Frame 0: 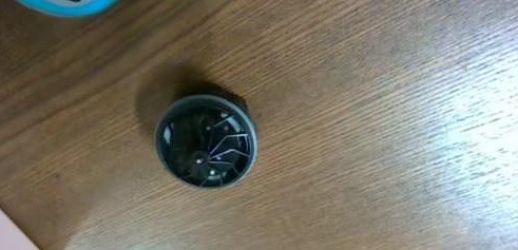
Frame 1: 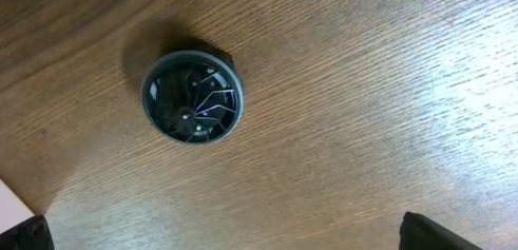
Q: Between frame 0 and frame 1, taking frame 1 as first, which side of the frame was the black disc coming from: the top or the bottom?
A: the top
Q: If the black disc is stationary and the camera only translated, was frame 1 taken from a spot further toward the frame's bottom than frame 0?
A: yes
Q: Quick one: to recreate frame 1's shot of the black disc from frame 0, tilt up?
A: no
